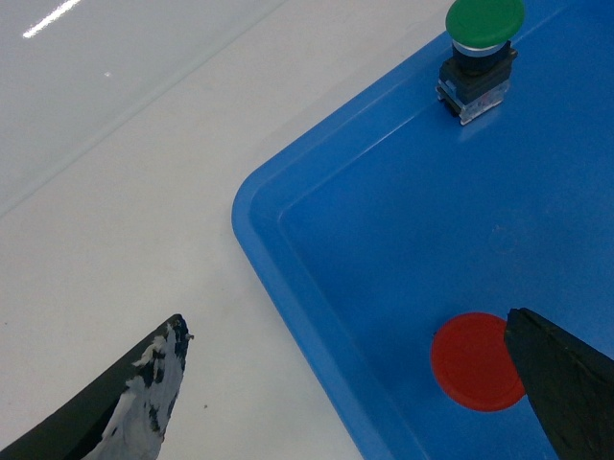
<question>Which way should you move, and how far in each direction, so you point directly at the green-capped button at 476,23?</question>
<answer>right by 7.5 centimeters, up by 6.5 centimeters</answer>
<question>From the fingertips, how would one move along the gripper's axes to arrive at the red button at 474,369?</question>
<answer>right by 5.5 centimeters, down by 5.4 centimeters, forward by 3.2 centimeters</answer>
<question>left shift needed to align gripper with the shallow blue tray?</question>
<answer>no</answer>
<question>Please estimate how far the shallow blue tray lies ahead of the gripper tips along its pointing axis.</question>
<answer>15.4 centimeters</answer>
